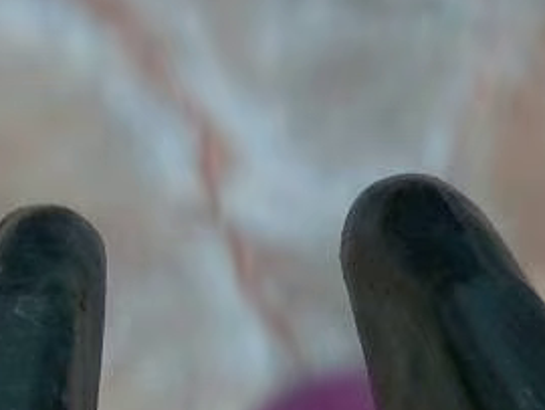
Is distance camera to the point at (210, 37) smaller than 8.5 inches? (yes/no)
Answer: No.
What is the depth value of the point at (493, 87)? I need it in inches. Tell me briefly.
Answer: The depth at the point at (493, 87) is 16.0 inches.
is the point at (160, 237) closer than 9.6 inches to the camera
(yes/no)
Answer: No.
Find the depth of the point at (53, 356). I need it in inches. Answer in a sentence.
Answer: The point at (53, 356) lies at roughly 2.6 inches from the camera.
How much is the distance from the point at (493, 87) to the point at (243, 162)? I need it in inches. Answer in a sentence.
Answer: The 3D distance between the point at (493, 87) and the point at (243, 162) comes to 5.5 inches.
